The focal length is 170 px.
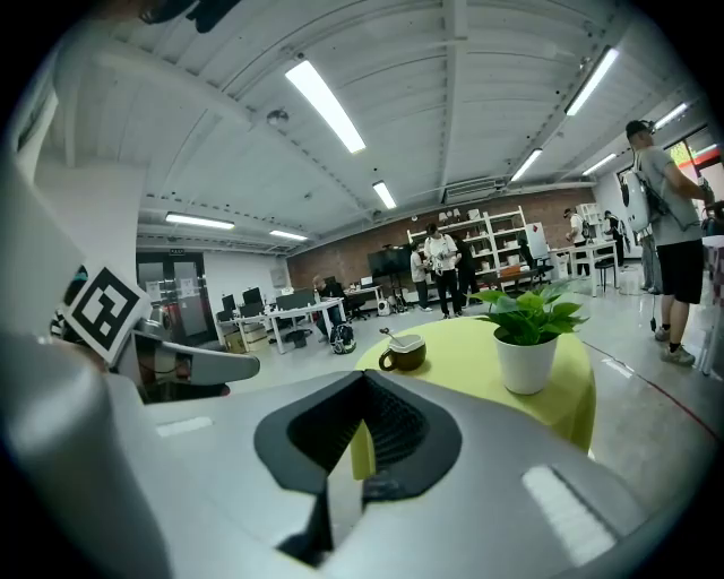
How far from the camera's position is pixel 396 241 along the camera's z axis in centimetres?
481.0

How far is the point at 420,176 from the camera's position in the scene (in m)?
3.161

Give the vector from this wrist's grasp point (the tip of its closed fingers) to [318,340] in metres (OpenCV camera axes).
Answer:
(-0.892, 1.010, 3.105)

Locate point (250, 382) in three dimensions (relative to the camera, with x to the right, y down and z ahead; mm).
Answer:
(-1507, 1274, 1846)

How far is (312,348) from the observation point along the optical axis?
9.241 feet

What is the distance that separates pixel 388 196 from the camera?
312.2 cm

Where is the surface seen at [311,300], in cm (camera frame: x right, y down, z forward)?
(-78.7, 19.9, 249.1)

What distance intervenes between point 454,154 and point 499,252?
2629mm

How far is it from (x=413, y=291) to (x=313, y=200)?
134.86 inches

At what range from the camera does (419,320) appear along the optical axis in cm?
310.7

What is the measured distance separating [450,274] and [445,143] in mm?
2135

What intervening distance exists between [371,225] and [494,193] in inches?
141.68

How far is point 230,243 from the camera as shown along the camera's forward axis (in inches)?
158.77

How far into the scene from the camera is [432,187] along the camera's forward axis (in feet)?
12.024

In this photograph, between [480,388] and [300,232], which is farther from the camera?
[300,232]

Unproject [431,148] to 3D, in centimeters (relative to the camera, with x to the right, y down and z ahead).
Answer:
(112.2, -230.6, 227.4)

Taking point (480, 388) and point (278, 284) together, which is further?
point (278, 284)

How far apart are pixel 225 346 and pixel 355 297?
385.8 centimetres

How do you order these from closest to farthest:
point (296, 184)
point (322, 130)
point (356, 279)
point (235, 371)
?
point (235, 371) → point (322, 130) → point (296, 184) → point (356, 279)

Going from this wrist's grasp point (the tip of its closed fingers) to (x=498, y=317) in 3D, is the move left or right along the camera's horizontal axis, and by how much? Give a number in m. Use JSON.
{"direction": "right", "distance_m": 0.223}

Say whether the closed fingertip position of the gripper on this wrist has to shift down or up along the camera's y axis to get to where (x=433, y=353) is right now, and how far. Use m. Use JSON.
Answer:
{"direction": "down", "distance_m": 0.130}

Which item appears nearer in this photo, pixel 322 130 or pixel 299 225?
pixel 322 130

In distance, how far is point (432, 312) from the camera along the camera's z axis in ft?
11.147

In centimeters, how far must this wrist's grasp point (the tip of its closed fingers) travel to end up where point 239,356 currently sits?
11.3

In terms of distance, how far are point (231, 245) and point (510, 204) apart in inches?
304.69

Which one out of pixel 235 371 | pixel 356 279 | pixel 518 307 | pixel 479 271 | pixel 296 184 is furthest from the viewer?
pixel 356 279

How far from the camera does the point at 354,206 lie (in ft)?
12.211
